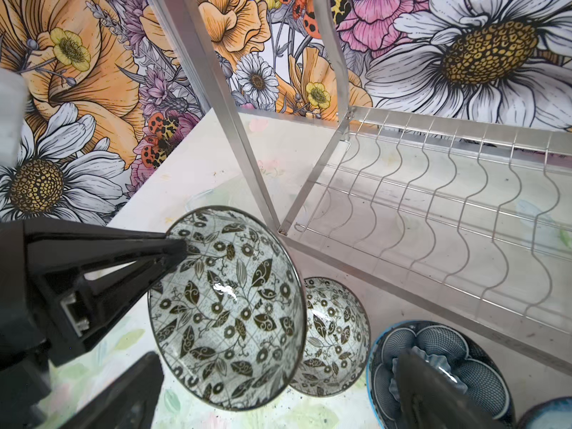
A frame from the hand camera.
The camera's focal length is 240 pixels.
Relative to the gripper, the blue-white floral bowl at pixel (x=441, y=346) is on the right.
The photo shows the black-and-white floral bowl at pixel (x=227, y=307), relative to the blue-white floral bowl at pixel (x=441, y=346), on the left.
